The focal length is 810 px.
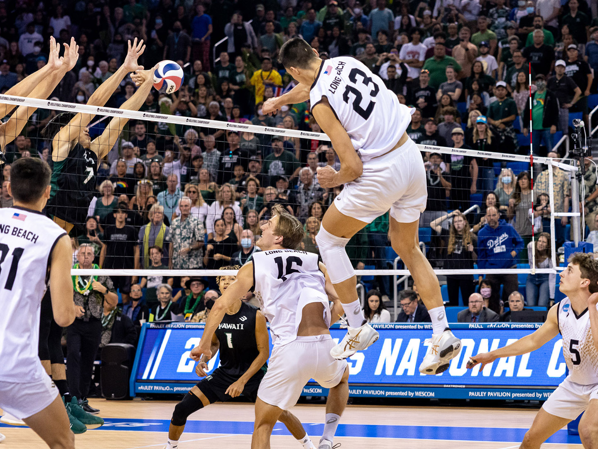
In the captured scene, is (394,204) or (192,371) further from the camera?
(192,371)

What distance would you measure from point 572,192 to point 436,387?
3283 mm

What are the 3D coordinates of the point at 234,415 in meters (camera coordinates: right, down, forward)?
(-0.87, 2.55, 10.81)

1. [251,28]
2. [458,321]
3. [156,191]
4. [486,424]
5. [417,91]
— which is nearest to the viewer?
[486,424]

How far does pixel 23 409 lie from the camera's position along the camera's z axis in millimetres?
4167

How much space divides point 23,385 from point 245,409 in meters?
7.69

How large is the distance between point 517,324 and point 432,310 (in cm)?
561

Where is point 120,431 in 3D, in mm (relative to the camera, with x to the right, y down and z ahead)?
(-1986, 2295, 8944)

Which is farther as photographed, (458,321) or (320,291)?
(458,321)

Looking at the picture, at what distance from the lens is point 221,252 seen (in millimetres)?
12529

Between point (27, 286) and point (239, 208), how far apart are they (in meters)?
8.64

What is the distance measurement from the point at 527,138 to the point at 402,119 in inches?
437

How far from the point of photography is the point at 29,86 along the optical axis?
7.37m

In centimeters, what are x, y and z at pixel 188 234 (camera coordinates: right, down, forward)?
(-170, 15, 1245)

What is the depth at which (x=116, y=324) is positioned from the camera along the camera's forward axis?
42.1ft

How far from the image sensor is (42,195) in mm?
4472

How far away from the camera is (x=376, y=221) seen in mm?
13027

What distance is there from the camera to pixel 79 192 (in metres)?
8.02

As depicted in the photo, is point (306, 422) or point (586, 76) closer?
point (306, 422)

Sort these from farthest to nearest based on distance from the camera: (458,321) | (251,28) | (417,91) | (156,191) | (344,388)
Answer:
1. (251,28)
2. (417,91)
3. (156,191)
4. (458,321)
5. (344,388)

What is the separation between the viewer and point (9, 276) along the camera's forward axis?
4.19 meters

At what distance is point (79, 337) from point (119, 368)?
2729 mm

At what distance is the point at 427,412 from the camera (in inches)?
428
